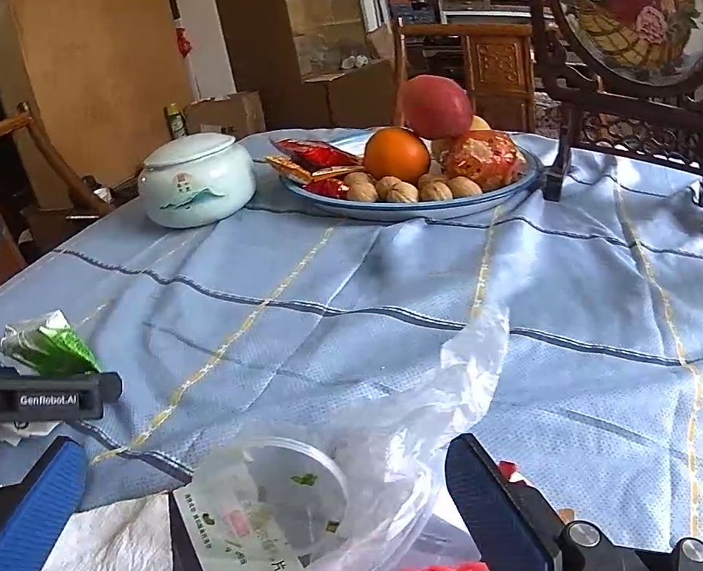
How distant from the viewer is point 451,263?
0.359 metres

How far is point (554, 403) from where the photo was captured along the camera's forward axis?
0.229 m

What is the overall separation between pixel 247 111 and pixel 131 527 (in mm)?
2248

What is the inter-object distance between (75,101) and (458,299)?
2.088 m

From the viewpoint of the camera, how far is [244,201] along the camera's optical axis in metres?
0.497

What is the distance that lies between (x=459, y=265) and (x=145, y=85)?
230.4 centimetres

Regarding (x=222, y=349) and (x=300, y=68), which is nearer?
(x=222, y=349)

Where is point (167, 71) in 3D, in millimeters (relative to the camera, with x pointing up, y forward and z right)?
(1214, 2170, -968)

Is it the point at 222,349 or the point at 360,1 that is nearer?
the point at 222,349

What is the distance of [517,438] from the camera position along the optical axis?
212 millimetres

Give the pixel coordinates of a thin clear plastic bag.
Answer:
(412, 446)

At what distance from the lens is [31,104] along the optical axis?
59.51 inches

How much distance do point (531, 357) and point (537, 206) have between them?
9.21 inches

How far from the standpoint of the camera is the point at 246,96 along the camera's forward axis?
210.6 centimetres

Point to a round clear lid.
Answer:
[280, 490]

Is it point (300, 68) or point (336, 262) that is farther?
point (300, 68)

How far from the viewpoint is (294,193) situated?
48.5cm

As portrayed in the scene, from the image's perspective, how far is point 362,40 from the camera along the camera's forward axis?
289.1cm

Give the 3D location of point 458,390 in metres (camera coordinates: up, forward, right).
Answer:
(-0.040, 0.170, 0.042)
